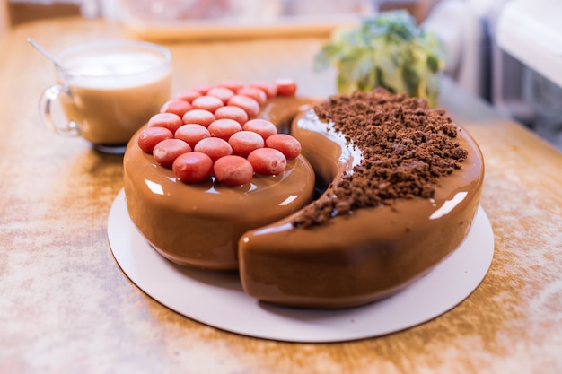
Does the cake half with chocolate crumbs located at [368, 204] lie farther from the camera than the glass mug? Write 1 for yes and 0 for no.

0

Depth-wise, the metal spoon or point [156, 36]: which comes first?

The metal spoon.

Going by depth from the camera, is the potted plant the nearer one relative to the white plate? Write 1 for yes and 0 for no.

0

